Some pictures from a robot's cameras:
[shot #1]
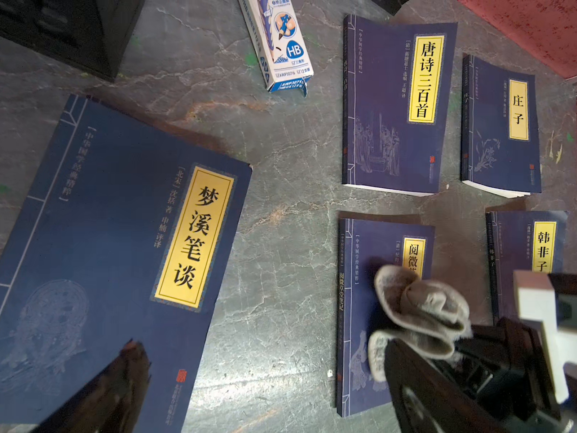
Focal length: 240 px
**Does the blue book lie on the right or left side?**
Left.

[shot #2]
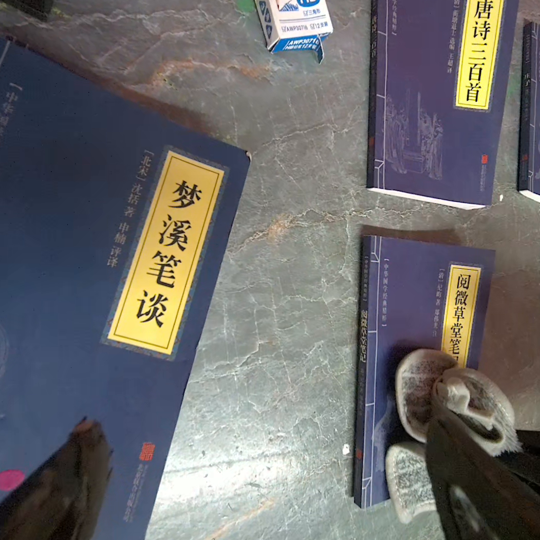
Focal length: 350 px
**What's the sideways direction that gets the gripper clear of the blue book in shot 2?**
Right.

